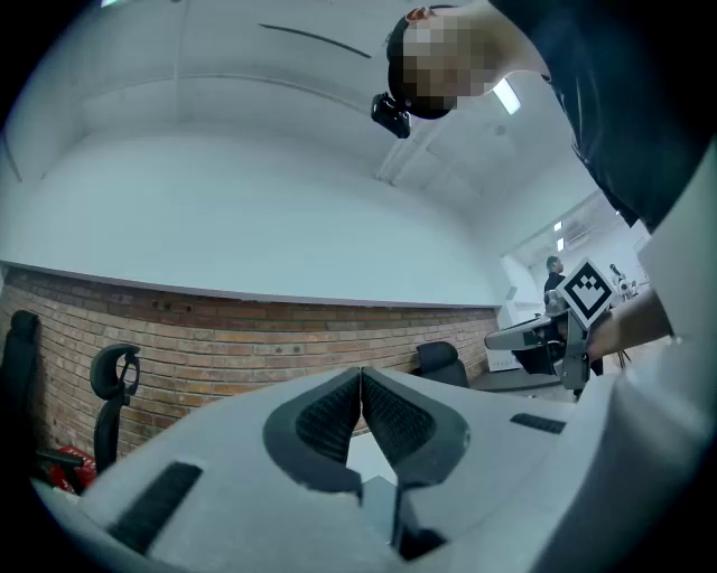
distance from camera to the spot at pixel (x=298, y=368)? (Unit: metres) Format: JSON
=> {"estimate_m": 0.736}
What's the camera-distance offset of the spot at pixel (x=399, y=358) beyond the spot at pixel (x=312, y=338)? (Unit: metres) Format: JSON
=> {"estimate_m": 0.180}
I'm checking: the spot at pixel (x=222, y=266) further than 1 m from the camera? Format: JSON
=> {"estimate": false}
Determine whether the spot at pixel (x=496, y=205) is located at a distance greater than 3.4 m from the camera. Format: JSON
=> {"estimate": false}
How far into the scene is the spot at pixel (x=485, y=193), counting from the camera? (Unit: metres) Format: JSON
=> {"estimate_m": 2.280}
